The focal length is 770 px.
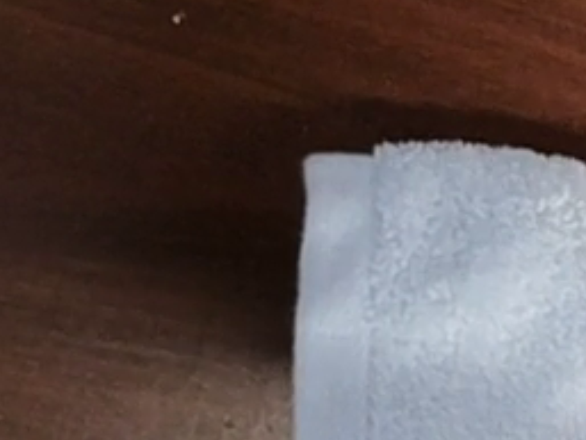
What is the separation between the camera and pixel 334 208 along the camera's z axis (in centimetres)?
14.8

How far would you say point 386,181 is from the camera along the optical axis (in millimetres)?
148

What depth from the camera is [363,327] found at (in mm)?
141

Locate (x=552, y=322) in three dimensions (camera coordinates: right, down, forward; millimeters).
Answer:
(52, 20, 147)

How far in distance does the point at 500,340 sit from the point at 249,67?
77 mm

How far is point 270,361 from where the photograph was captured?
169 mm

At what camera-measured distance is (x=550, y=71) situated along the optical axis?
16.7 centimetres

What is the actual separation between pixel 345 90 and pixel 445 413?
0.07 metres

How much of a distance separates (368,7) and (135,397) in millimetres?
100

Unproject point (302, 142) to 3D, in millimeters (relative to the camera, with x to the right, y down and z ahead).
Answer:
(2, -17, 165)

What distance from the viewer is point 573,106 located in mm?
168

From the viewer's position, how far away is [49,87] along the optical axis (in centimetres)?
15.9

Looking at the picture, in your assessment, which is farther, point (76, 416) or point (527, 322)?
point (76, 416)

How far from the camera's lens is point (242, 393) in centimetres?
17.0

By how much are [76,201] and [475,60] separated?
0.09 meters

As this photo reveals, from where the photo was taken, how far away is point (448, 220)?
14.7 cm

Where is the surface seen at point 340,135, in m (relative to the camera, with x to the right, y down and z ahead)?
(0.010, -0.018, 0.165)

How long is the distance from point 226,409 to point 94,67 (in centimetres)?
8.1

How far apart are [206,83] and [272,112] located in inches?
0.61
